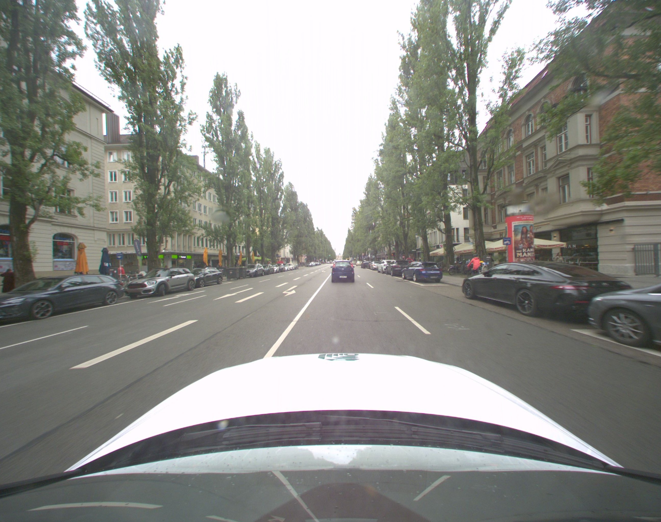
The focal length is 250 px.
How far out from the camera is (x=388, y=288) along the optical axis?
1372 cm

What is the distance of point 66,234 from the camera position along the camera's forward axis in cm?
2151

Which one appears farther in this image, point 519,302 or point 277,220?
point 277,220

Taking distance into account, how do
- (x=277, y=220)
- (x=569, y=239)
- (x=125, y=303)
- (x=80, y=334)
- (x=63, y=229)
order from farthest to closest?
1. (x=277, y=220)
2. (x=63, y=229)
3. (x=569, y=239)
4. (x=125, y=303)
5. (x=80, y=334)

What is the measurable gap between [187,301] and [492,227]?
3057cm

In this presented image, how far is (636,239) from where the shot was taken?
593 inches

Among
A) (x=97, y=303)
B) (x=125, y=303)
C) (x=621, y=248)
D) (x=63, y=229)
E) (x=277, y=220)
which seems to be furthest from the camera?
(x=277, y=220)

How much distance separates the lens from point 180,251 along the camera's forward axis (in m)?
36.1

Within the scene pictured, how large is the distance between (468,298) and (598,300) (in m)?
4.66

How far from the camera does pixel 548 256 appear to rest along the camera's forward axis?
25.9m

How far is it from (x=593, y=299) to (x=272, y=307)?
8018 millimetres

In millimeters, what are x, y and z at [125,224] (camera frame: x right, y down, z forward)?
(-28394, -4634, 33561)

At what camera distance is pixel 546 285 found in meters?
6.06

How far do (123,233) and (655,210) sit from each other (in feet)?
169

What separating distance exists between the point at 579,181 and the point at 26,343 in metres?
15.1

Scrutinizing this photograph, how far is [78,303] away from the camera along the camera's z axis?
9672 millimetres

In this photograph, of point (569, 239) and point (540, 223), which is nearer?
point (569, 239)

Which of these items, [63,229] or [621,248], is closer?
[621,248]

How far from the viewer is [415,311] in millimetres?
7342

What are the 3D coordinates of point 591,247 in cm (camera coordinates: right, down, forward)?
(2247, -106, 2169)

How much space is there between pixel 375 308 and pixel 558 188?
19.6 m

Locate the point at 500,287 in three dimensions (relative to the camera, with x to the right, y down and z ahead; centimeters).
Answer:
(517, 87, 773)

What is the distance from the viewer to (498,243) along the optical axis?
18329 mm
